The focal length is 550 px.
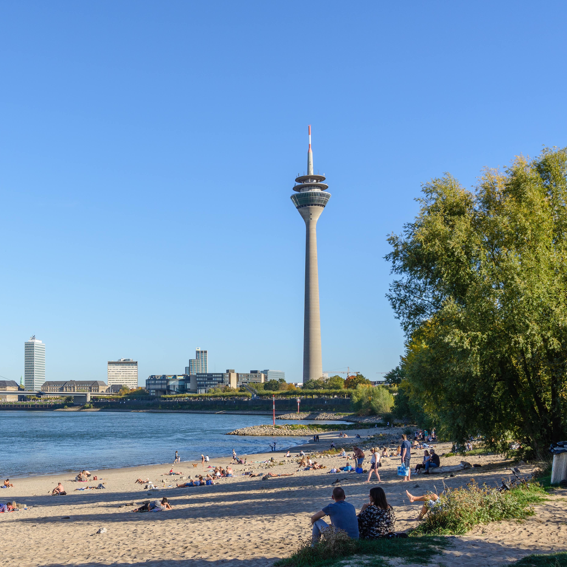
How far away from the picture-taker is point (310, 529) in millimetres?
13900

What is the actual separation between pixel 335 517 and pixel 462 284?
11637mm

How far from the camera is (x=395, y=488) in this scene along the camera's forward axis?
19.8 metres

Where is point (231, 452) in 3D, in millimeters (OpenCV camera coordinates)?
(-5528, 17838, 57870)

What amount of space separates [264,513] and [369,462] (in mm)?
16460

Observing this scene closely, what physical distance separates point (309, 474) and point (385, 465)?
4.29 m

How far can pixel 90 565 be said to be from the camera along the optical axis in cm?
1310

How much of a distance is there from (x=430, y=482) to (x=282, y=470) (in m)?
17.5

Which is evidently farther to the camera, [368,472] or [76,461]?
[76,461]

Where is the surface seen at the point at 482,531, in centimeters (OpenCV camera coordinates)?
(402, 501, 1101)

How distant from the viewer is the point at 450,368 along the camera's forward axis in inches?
711

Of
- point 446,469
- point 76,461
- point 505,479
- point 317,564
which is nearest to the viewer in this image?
point 317,564

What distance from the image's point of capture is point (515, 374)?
18.9 m

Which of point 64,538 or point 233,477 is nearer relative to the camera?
point 64,538

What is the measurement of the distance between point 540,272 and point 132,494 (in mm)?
23002

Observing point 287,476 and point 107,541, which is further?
point 287,476

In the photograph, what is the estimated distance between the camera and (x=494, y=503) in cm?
1204

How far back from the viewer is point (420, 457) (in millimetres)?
34059

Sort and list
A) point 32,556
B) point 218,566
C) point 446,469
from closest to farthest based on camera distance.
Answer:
point 218,566
point 32,556
point 446,469

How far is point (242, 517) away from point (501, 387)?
9.72m

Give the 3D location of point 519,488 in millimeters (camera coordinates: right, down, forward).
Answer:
(6055, 5255, 13995)

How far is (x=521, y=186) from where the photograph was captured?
19.5 m

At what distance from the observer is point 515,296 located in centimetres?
1725
